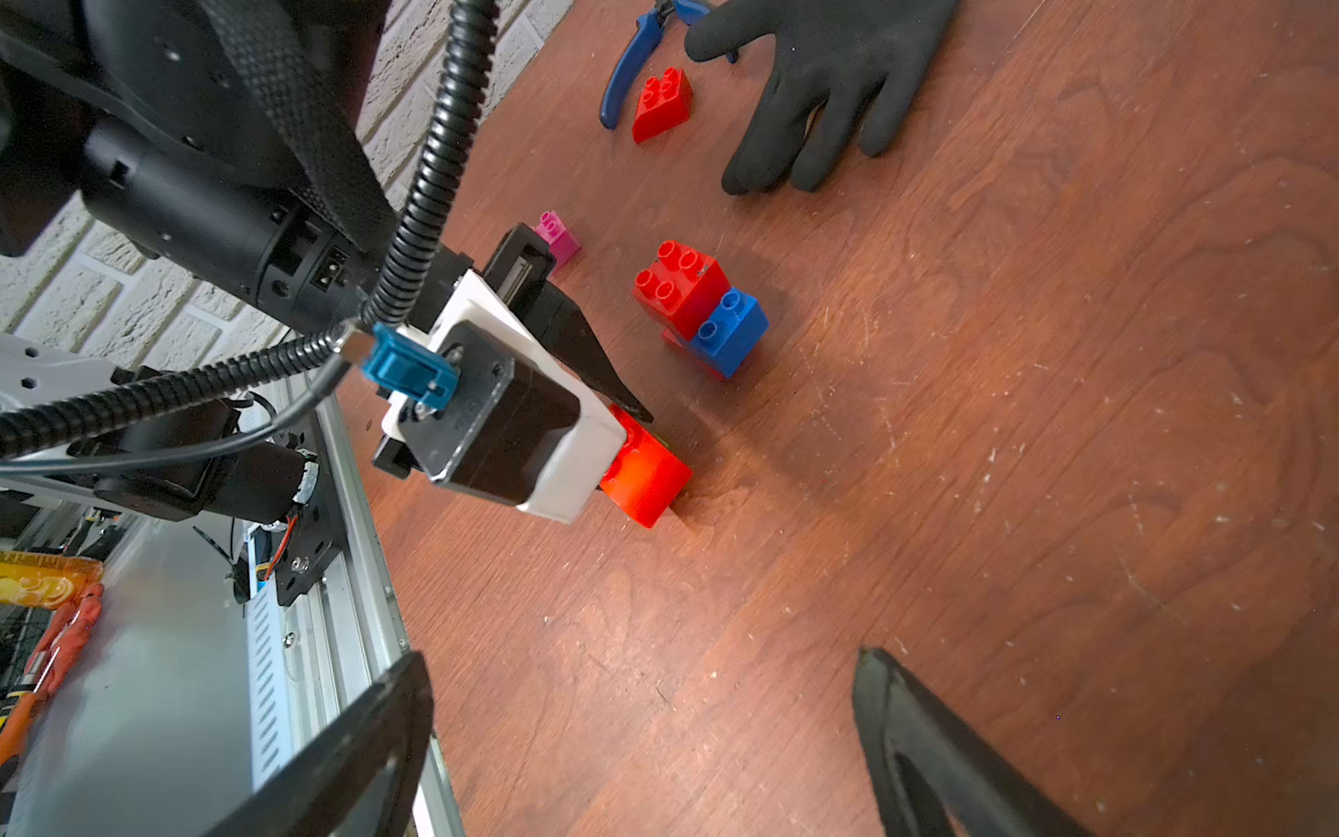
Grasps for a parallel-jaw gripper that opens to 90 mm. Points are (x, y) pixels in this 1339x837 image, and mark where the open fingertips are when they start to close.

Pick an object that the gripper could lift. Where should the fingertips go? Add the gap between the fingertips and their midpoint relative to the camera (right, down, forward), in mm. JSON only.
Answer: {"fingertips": [[618, 148], [712, 73]], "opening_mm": 84, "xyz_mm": [14, -212, 357]}

